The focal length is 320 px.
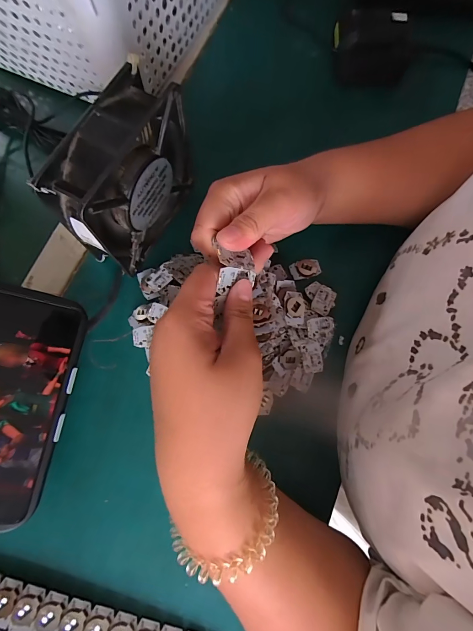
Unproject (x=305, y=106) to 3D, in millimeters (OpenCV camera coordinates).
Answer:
(88, -264, 399)

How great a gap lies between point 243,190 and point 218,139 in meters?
0.287

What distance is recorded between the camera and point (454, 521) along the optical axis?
0.455ft

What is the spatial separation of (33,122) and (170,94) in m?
0.215

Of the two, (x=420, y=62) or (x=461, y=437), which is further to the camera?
(x=420, y=62)

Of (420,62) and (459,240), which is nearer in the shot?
(459,240)

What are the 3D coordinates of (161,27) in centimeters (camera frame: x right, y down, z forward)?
(-7.5, -28.9, 31.7)

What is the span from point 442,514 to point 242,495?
9.2cm

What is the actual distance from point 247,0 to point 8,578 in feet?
2.089

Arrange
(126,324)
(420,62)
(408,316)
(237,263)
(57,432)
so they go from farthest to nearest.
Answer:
(420,62), (126,324), (57,432), (408,316), (237,263)

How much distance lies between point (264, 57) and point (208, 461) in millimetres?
447

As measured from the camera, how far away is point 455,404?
0.165 m

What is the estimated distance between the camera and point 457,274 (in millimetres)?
199

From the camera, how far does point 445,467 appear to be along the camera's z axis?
0.155 m

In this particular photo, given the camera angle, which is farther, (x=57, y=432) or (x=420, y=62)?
(x=420, y=62)

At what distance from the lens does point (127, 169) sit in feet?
0.756

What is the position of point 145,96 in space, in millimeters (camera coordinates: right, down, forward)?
(-66, -159, 229)

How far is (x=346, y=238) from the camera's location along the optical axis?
1.146 ft

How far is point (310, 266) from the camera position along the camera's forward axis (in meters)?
0.310

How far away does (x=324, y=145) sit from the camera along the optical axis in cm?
44.8

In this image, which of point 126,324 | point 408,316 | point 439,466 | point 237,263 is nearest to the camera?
point 439,466

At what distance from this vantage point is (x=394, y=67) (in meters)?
0.346

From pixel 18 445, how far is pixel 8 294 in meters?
0.116
